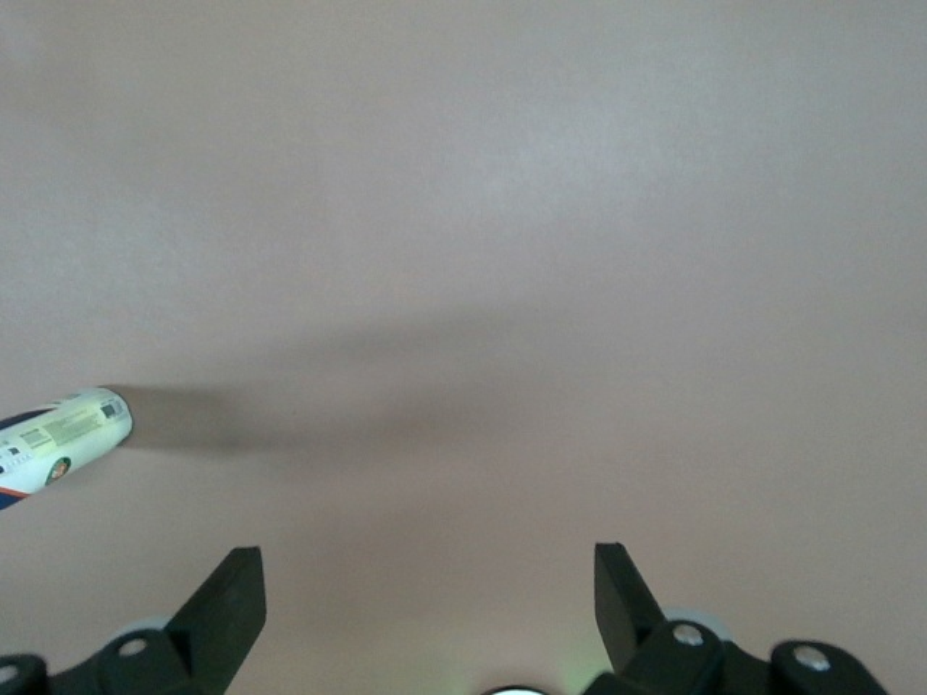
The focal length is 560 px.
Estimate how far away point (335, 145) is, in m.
0.558
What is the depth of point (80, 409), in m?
0.563
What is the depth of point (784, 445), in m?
0.605
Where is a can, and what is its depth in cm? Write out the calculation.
Location: (65, 433)
Edges: (41, 407), (70, 470)
Apparent span = √((70 − 41)² + (470 − 407)²) = 69 px
Actual span ≈ 6.8 cm
Distance from the camera = focal length × actual span / apparent span = 560 × 6.8 / 69 = 55.2 cm
